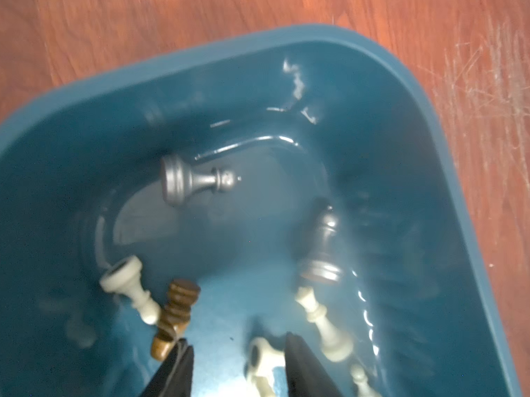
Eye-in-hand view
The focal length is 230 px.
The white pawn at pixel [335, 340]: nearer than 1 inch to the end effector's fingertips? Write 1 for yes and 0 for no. 0
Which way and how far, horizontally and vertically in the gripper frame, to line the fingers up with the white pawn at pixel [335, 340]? The gripper should go 2.3 inches to the right and 1.8 inches down.
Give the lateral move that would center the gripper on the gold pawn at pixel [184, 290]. 1.2 inches to the left, approximately.
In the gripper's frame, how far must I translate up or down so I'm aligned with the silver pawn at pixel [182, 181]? Move the gripper 1.8 inches up.
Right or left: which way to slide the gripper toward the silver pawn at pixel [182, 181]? Left, no doubt.
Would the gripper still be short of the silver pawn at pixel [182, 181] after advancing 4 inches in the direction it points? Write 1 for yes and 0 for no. 0
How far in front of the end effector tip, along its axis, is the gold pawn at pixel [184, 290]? Estimated 1.3 inches.
